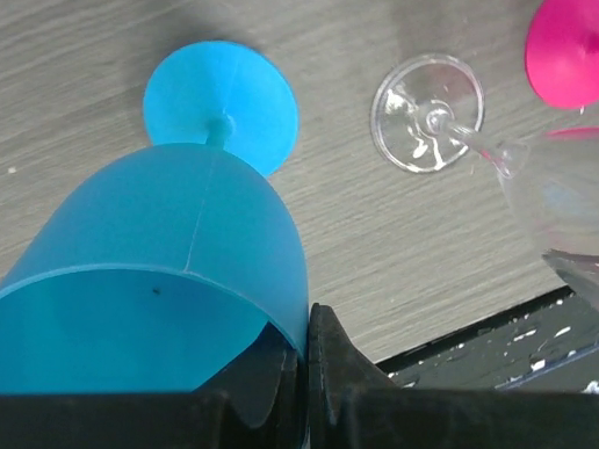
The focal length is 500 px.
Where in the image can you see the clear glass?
(428, 111)

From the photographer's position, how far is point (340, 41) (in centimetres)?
26.9

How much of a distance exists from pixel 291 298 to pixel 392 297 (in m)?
0.242

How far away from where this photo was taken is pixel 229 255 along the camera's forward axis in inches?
4.10

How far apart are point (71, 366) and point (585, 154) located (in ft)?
0.535

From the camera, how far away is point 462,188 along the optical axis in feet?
1.042

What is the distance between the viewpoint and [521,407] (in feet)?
0.107

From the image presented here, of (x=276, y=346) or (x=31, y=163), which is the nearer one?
(x=276, y=346)

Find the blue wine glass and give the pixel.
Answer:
[167, 246]

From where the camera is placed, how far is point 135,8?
24.5cm

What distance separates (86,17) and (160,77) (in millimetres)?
48

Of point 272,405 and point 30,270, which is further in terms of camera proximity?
point 30,270

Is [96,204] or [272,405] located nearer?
[272,405]

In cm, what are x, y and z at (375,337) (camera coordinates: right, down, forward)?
(5.4, 8.0, 35.2)

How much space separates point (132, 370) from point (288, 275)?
62 millimetres

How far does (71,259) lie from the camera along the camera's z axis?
96 millimetres

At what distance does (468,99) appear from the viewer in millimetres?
295

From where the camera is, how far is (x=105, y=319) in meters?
0.148

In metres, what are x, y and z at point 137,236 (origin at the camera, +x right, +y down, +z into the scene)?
(-0.032, 0.002, 0.101)
